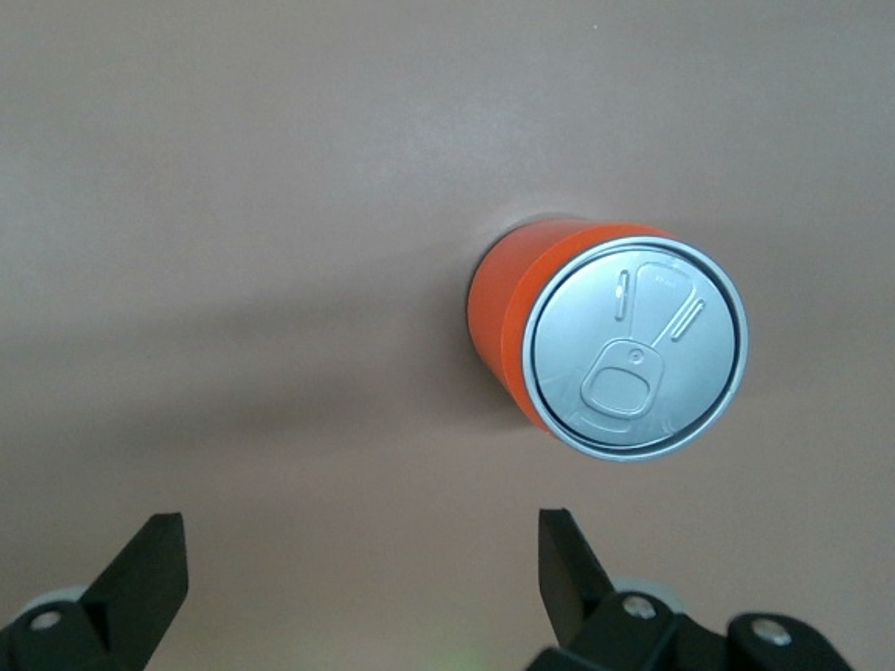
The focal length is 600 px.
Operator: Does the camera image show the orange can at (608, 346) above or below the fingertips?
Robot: Above.
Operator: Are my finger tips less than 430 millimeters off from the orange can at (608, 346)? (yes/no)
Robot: Yes.
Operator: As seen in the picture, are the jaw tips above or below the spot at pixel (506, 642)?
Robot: Above.
